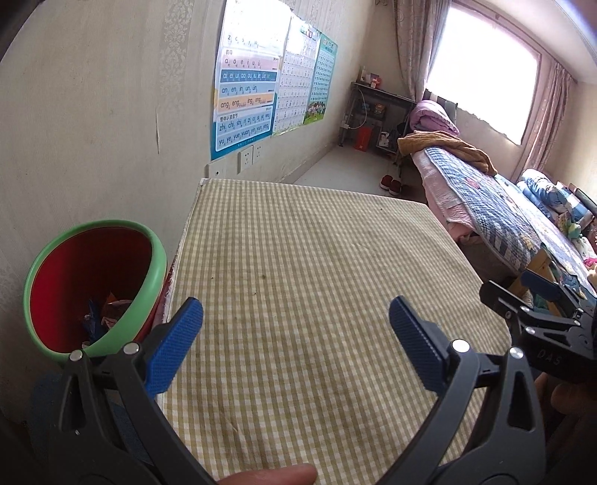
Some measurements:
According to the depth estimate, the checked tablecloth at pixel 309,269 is 31 cm from the camera.
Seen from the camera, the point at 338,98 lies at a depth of 174 cm.
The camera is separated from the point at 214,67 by 48 cm.
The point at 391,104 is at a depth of 215 cm.
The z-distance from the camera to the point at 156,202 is 51 cm.
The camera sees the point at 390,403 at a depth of 18 cm.
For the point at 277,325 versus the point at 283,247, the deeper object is the point at 283,247.
